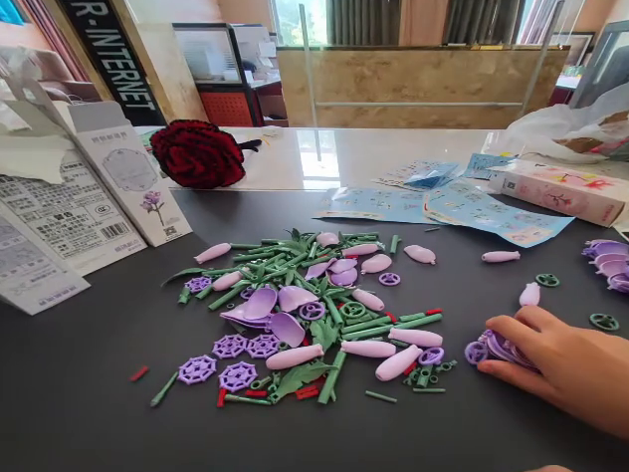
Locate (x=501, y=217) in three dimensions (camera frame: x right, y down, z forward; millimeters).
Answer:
(282, -37, 436)

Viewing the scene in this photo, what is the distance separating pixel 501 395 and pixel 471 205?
0.37 meters

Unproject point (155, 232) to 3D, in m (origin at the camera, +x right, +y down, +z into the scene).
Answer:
(-0.201, -0.005, 0.447)

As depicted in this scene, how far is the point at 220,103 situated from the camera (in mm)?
3216

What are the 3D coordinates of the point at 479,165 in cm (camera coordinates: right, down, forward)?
(34.4, -19.5, 61.6)

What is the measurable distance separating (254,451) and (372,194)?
472mm

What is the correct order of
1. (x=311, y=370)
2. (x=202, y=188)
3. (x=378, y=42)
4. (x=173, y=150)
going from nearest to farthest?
(x=311, y=370) < (x=173, y=150) < (x=202, y=188) < (x=378, y=42)

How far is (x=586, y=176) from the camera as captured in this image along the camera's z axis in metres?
0.43

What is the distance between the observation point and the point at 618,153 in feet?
2.12

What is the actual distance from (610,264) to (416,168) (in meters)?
0.45

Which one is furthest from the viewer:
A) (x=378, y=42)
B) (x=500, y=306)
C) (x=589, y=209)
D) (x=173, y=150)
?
(x=378, y=42)

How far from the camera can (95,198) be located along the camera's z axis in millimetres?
391

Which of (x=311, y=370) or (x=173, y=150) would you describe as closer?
(x=311, y=370)

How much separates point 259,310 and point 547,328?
24.4 cm

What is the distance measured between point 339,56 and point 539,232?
2.30m

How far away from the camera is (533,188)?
46.3cm

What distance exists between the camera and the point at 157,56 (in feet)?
7.95

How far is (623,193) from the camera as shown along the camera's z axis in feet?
1.22

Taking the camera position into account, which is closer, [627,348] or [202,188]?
[627,348]

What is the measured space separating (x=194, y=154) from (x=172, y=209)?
0.18m

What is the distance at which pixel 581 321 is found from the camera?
0.834 feet

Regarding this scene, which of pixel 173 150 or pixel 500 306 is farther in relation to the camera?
pixel 173 150

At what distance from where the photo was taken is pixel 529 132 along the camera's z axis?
2.480 ft
